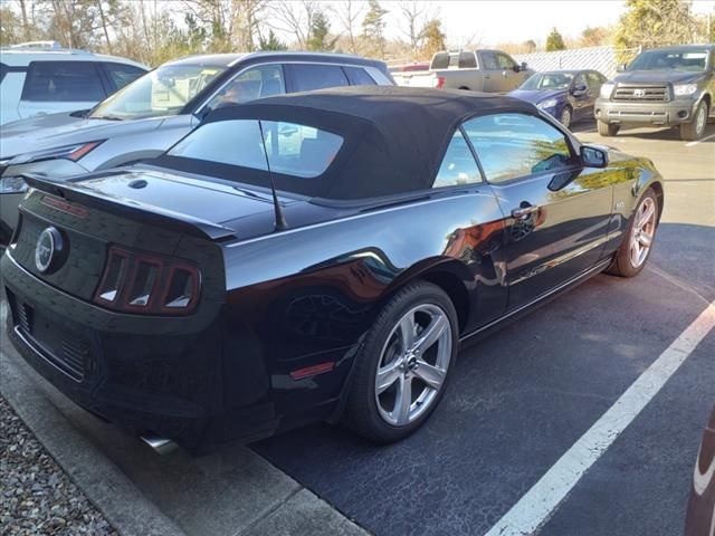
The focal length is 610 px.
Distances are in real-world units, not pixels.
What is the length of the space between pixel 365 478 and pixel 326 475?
0.58 ft

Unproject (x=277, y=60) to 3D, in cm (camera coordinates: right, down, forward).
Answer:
(-81, -209, 612)

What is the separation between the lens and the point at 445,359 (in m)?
3.04

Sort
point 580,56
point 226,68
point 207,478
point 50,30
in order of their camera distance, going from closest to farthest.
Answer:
1. point 207,478
2. point 226,68
3. point 50,30
4. point 580,56

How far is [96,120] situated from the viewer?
18.4 ft

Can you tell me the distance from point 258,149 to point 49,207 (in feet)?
3.46

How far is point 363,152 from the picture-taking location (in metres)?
2.84

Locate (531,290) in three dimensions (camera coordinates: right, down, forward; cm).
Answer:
(104, 14, 362)

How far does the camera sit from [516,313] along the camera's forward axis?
11.7 feet

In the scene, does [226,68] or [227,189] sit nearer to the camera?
[227,189]

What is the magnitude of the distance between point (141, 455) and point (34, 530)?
21.5 inches

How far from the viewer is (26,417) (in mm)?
3021

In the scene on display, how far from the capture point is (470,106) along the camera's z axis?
11.2 feet

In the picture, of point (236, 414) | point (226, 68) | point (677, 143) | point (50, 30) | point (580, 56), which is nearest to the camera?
point (236, 414)

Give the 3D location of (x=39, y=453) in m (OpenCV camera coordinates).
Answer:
(-1.45, 0.85, 2.76)

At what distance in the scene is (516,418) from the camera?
10.0ft

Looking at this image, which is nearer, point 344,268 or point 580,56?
point 344,268

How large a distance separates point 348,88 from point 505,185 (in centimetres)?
120

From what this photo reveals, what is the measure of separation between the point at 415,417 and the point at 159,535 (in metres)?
1.23

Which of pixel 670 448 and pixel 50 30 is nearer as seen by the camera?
pixel 670 448

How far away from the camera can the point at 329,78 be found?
21.1ft

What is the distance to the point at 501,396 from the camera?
3248mm

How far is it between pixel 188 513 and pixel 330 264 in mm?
1146
